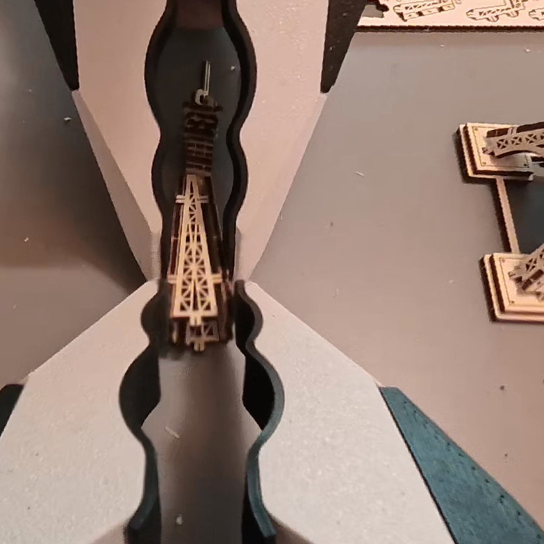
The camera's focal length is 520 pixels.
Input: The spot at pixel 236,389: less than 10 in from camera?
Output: Yes.
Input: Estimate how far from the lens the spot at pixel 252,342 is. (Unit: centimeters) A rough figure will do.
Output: The spot at pixel 252,342 sits about 10 cm away.
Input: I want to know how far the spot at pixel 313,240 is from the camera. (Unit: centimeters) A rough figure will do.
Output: I'd say 19 cm.
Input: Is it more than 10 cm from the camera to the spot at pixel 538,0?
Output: Yes.
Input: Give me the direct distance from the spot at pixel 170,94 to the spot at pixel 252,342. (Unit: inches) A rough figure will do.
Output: Estimated: 6 in.
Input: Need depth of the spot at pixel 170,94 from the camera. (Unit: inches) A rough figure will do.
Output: Close to 9 in.
